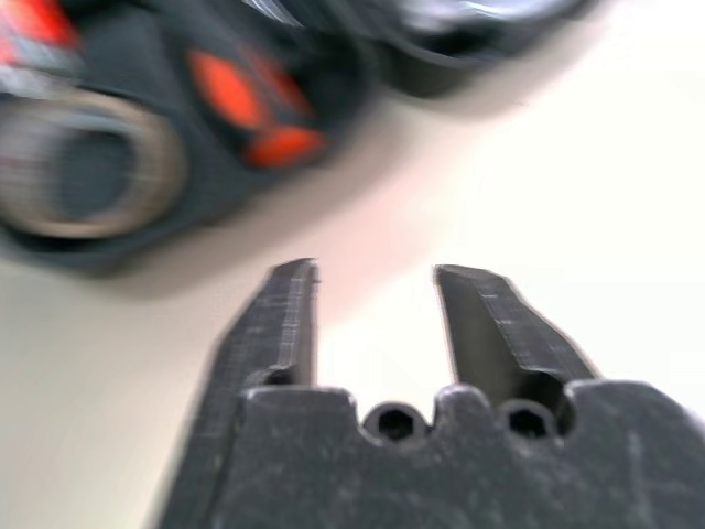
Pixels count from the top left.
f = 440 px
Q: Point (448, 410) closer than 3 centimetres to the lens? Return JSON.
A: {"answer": false}
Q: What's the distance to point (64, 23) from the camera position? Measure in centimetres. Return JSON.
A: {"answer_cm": 16.1}
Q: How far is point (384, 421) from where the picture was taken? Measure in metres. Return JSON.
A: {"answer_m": 0.062}
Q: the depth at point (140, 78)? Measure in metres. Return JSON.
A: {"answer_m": 0.154}
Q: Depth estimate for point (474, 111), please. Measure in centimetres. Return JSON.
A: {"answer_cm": 19.0}
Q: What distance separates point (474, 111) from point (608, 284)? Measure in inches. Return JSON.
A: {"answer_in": 3.6}
